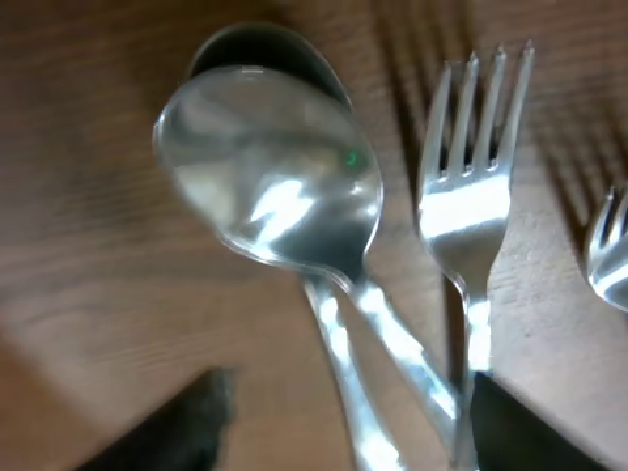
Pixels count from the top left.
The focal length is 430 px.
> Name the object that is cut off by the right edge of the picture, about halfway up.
a metal fork
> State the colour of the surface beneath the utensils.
The surface is brown.
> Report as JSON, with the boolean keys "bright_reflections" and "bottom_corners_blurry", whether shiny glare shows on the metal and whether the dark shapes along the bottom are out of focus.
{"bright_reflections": true, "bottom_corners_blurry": true}
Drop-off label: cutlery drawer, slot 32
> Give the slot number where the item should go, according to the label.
slot 32
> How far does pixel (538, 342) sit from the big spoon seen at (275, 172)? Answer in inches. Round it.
5 inches
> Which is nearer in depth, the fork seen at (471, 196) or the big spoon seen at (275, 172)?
the big spoon
